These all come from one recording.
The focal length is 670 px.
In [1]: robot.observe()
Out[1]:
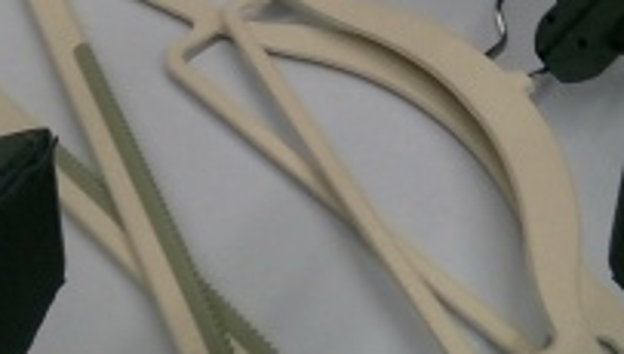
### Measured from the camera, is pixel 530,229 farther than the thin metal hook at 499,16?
No

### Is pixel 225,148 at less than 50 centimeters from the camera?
Yes

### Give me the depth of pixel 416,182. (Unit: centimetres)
20.9 centimeters

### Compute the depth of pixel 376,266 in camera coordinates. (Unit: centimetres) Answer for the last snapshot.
19.2 centimeters

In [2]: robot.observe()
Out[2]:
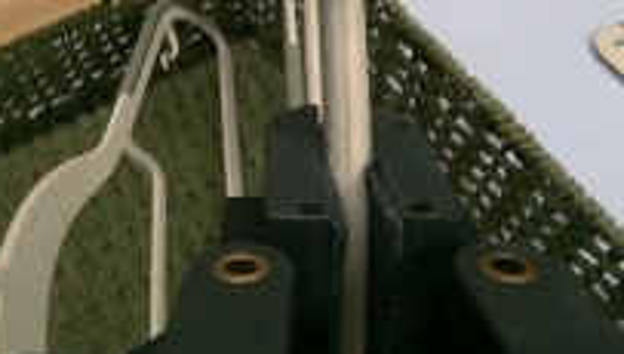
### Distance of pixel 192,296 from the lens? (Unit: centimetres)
6.9 centimeters

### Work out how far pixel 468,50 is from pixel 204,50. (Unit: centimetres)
16.5 centimeters

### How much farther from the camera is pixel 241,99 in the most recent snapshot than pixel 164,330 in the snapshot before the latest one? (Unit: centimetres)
20.6 centimeters

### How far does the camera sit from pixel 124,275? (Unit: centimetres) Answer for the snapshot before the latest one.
17.8 centimeters

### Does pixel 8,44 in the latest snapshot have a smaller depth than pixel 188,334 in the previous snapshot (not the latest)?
No

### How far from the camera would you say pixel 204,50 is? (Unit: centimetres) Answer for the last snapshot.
38.8 centimeters

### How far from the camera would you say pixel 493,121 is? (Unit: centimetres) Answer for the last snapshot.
25.1 centimeters

